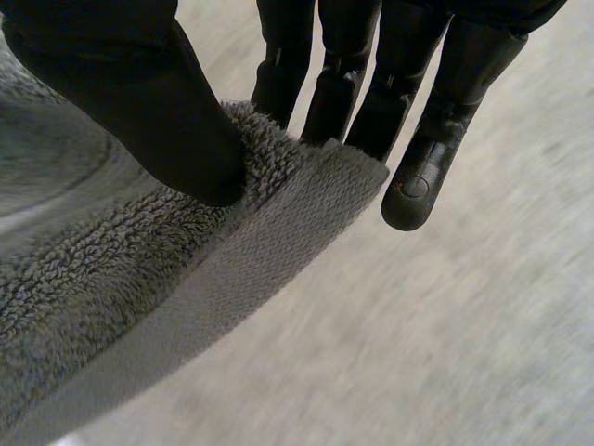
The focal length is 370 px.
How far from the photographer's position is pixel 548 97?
40.5 cm

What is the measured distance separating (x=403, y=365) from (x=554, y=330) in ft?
0.564

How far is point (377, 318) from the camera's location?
441mm

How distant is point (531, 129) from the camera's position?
0.409 metres

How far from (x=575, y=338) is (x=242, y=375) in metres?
0.393

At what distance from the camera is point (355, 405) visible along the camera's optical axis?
1.470ft

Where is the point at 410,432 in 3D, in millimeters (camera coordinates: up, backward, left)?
(-254, -434, -140)

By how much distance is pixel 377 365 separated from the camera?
1.451ft

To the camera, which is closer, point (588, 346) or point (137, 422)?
point (588, 346)

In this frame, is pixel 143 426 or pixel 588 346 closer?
pixel 588 346

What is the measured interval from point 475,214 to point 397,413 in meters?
0.255

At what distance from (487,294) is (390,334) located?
0.397 feet

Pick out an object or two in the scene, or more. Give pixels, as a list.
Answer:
- towel (111, 278)

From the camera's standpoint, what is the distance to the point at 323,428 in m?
0.455

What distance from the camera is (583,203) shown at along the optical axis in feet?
1.309

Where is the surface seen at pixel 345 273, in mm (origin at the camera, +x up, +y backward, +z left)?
(-65, -448, -64)

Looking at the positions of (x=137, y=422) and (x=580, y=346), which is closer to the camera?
(x=580, y=346)

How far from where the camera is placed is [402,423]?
0.437 meters
